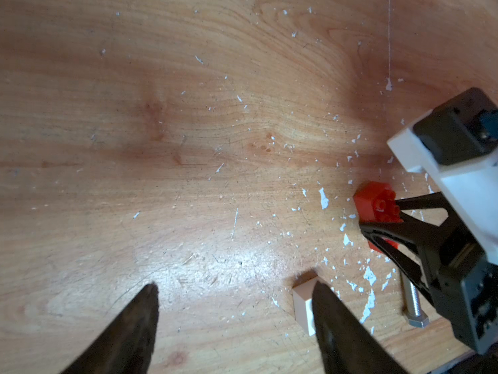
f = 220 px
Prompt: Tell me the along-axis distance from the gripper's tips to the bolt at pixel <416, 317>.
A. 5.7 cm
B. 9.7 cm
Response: B

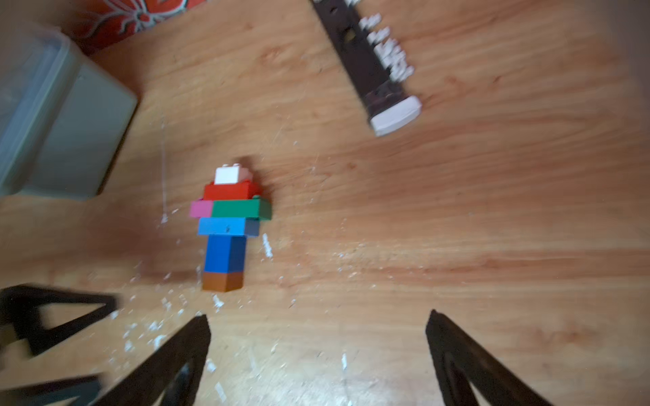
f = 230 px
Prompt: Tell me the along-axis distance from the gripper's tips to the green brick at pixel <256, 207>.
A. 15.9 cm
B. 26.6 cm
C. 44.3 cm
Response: A

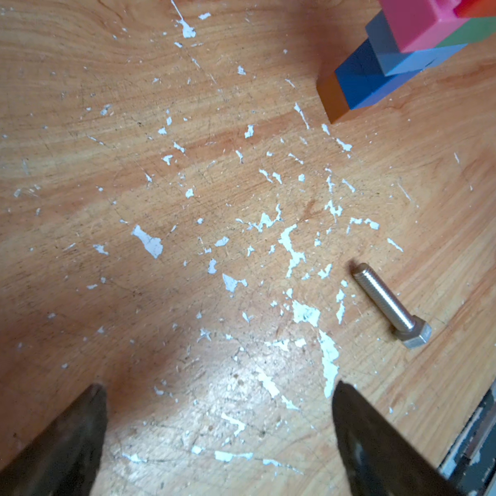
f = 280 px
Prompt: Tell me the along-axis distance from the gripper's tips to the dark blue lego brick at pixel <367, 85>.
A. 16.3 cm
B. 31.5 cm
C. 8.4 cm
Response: A

